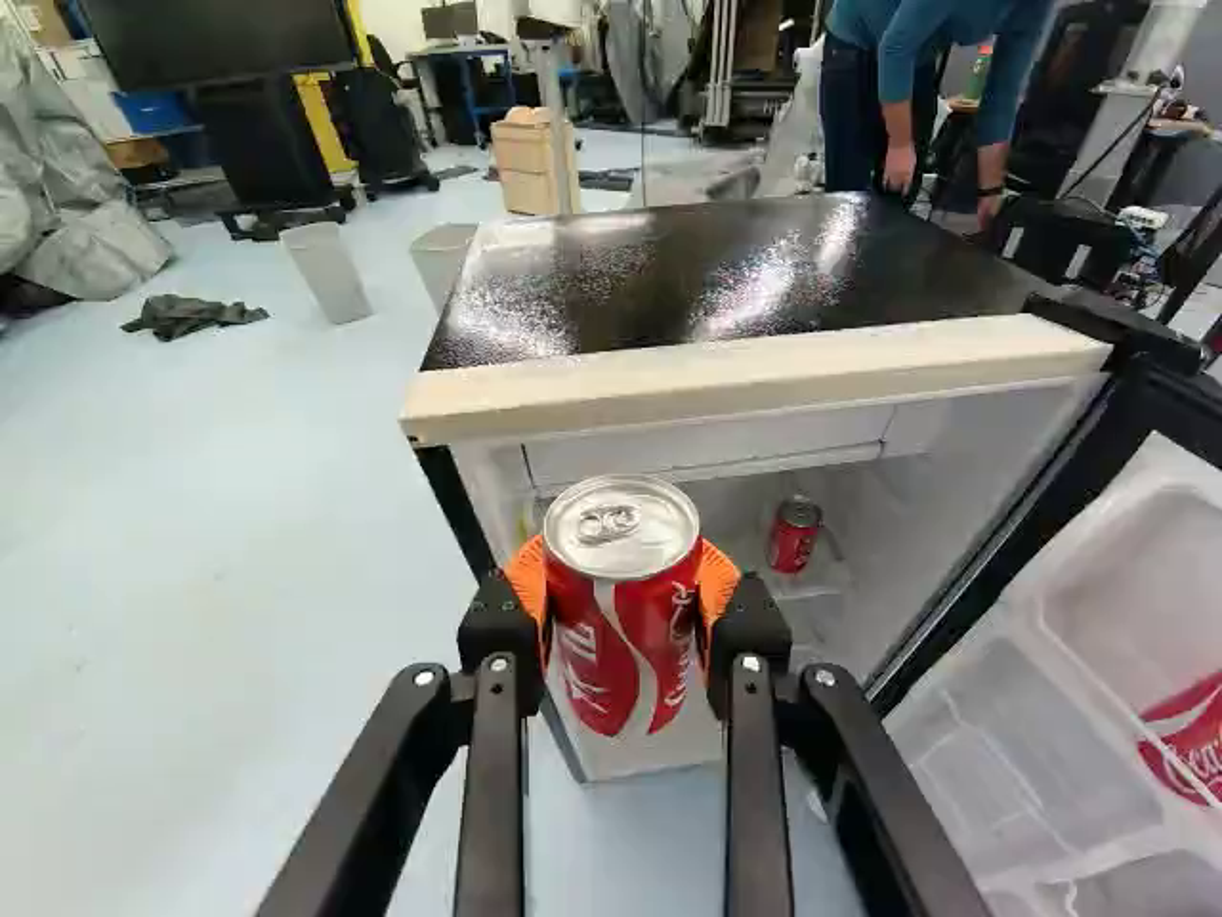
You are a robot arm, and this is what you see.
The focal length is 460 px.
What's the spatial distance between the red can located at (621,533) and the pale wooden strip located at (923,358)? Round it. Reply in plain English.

Estimated: 9 inches.

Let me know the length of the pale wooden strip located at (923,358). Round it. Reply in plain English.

Roughly 17 inches.

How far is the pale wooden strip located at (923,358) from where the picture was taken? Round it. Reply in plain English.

I'd estimate 11 inches.

